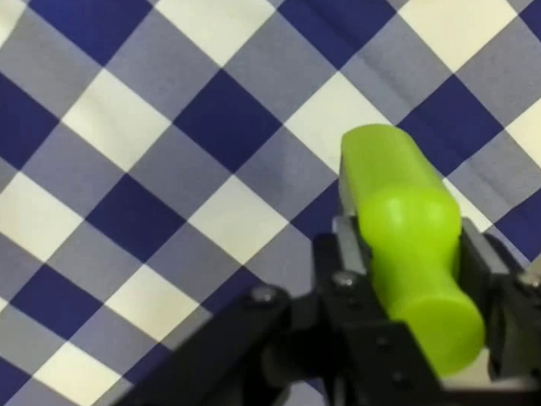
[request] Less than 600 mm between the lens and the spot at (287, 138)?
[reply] yes
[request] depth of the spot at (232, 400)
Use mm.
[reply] around 103 mm
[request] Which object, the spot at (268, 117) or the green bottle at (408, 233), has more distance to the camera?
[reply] the spot at (268, 117)
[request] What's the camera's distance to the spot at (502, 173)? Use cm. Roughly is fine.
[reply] around 31 cm
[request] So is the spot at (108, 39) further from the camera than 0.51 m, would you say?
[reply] no
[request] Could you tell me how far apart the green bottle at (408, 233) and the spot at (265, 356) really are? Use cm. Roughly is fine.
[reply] around 6 cm
